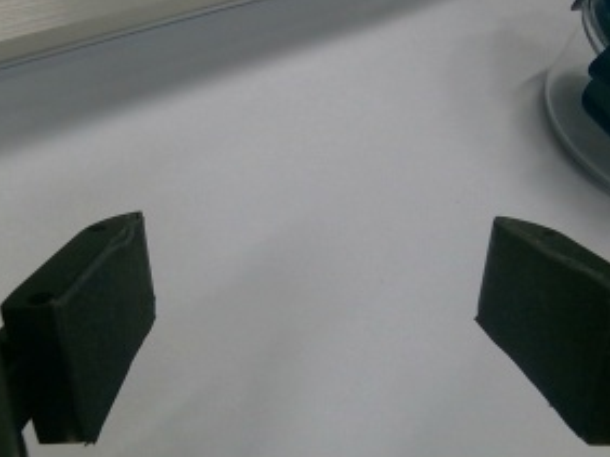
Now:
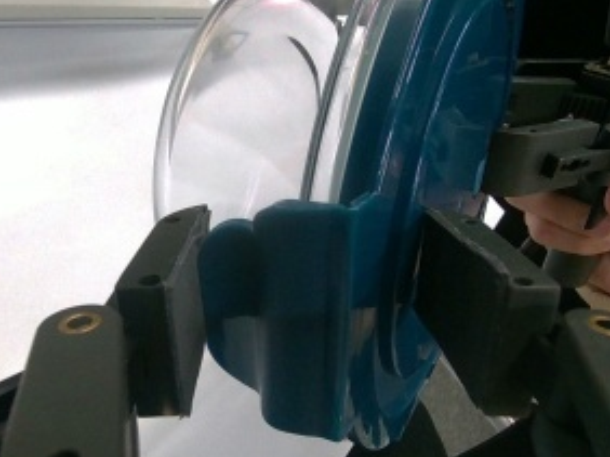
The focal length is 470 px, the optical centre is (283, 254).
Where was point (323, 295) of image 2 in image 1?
moved
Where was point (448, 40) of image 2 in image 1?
moved
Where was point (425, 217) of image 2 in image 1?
moved
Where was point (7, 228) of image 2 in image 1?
[301, 169]
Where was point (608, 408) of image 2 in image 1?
on the gripper
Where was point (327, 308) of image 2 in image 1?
moved
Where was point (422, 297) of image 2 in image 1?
moved
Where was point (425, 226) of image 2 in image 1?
moved
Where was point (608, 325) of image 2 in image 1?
on the gripper
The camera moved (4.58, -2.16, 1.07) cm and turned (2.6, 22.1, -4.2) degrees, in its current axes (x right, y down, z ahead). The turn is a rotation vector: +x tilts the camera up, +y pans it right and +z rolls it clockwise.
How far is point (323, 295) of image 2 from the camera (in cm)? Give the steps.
Same point in image 1: it moved, so can't triangulate
Depth ≈ 9.3 cm
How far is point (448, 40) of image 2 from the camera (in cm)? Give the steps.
Same point in image 1: it moved, so can't triangulate
Depth ≈ 9.8 cm
